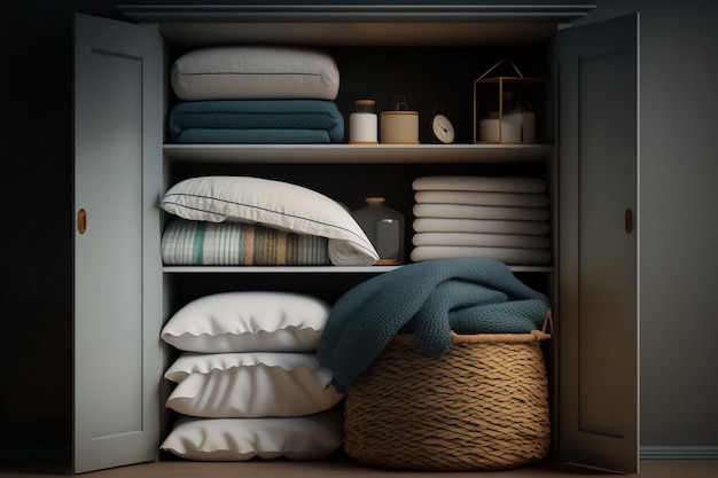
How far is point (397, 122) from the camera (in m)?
3.318
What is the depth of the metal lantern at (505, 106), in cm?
332.4
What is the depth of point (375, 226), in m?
3.371
